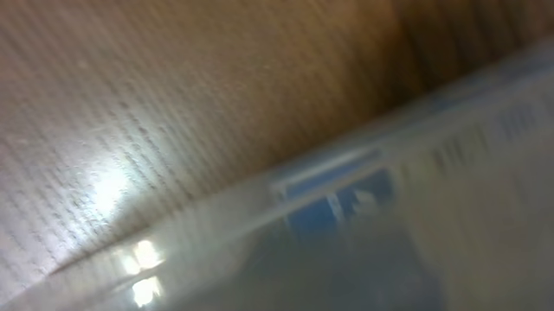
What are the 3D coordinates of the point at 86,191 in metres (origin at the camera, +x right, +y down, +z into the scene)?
(-0.070, 0.014, 0.103)

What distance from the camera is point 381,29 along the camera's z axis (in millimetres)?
102

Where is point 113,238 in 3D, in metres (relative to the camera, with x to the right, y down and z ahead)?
(-0.061, 0.032, 0.105)

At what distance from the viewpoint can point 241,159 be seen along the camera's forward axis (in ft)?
0.343

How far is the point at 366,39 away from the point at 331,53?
1.4 centimetres

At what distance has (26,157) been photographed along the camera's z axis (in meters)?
0.101

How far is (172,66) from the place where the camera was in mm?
100

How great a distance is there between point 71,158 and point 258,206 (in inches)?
2.78

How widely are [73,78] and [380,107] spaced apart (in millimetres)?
112

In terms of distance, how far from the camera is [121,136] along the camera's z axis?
0.102 m

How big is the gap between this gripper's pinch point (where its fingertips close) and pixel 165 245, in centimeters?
4.3

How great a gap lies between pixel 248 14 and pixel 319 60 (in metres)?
0.030

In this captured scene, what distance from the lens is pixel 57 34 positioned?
9.7 centimetres

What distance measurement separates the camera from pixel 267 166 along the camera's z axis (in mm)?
105

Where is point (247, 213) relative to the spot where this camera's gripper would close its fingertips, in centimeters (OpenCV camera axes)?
(-1.0, -1.2, 1.2)

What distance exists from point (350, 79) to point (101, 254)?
0.114 meters

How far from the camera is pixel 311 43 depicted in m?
0.102

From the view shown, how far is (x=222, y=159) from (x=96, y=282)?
0.068 metres

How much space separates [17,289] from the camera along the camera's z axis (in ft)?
0.346

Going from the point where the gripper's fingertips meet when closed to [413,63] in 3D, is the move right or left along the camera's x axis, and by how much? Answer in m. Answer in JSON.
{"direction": "right", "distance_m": 0.052}

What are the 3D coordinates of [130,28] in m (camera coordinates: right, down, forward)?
(-0.051, -0.045, 0.098)
